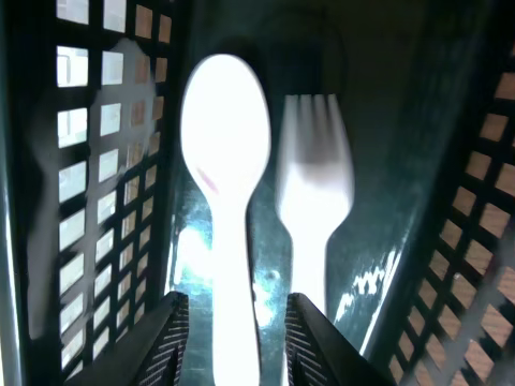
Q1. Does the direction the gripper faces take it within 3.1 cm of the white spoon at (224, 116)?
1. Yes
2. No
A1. 2.

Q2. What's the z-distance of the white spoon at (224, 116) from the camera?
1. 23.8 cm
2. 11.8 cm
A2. 2.

